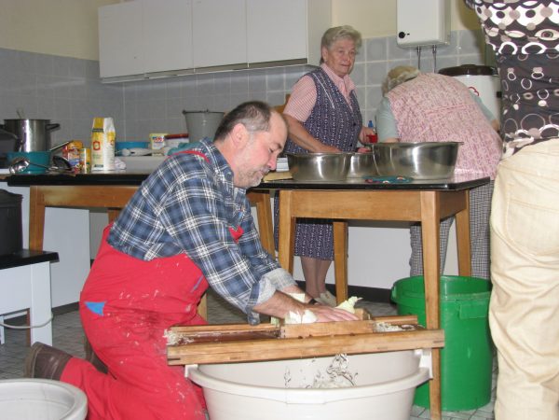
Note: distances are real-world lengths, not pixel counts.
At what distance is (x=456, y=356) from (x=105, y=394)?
1.11 meters

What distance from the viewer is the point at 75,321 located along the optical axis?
3408mm

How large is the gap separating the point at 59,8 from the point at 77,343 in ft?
10.2

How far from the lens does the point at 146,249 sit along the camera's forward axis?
1.70 metres

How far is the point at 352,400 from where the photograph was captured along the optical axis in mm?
1285

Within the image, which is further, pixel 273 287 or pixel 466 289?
pixel 466 289

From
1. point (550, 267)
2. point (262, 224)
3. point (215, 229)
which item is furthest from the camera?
point (262, 224)

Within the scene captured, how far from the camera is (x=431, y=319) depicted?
6.71 ft

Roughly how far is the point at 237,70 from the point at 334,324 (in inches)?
145

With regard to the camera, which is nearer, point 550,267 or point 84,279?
point 550,267

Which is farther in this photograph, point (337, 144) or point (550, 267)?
point (337, 144)

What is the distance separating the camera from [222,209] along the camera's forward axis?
5.38 feet

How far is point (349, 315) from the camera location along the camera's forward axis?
159 centimetres

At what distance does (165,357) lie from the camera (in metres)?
1.69

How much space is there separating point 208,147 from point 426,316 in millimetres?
890

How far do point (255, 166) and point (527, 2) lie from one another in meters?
0.79

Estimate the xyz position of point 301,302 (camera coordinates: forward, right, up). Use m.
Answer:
(1.67, 0.06, -0.24)

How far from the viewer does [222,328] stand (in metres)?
1.58

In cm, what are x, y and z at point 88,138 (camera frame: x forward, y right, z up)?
(540, -159, 59)

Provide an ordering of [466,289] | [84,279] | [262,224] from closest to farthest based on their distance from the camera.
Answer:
1. [466,289]
2. [262,224]
3. [84,279]

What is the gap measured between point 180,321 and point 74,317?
1.89 m

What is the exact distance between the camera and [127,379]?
1.69 m

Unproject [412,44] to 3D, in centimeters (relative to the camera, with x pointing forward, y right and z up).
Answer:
(398, 81, 101)
